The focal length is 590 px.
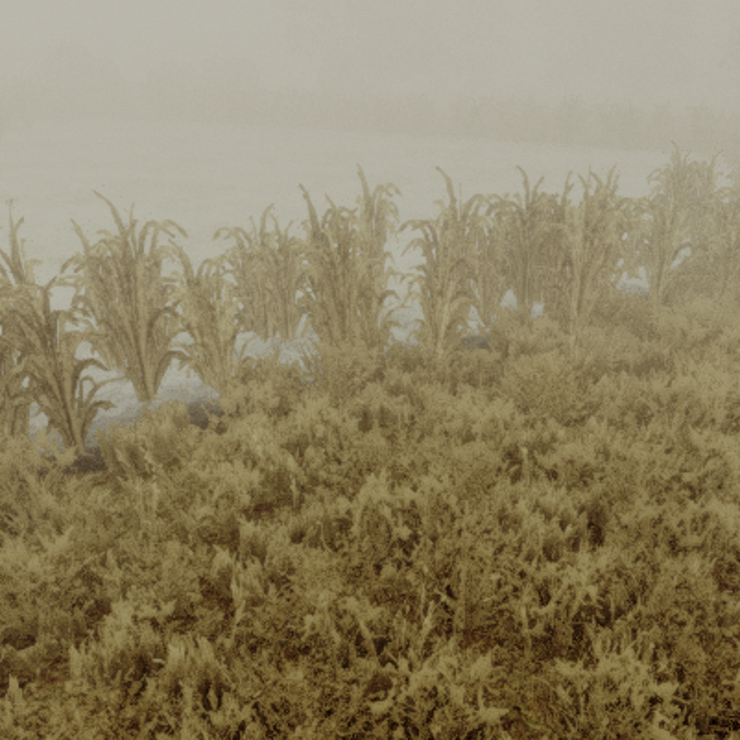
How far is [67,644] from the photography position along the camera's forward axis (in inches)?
149

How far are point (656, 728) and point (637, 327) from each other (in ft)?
16.3

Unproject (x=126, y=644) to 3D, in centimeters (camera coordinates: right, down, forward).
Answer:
(-128, 146, 343)

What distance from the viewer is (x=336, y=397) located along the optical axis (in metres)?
5.81

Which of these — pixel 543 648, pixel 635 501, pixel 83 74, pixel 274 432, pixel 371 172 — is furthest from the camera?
pixel 83 74

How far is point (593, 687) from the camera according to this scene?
3042mm

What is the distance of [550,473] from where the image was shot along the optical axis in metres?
4.56

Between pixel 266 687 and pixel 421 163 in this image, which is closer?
pixel 266 687

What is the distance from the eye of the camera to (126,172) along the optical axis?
1993 centimetres

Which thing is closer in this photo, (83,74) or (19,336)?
(19,336)

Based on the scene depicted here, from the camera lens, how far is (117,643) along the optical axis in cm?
332

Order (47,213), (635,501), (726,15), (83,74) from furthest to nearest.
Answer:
1. (726,15)
2. (83,74)
3. (47,213)
4. (635,501)

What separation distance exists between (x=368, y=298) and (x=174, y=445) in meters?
2.63

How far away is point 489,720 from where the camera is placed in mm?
2745

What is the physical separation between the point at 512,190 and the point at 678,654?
54.6ft

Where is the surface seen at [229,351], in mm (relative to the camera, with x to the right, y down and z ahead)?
(-1301, -195, 5826)

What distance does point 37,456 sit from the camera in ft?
14.4

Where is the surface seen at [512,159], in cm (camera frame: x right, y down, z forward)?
(565, -832, 2232)

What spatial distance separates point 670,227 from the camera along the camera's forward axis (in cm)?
762

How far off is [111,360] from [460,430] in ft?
13.4
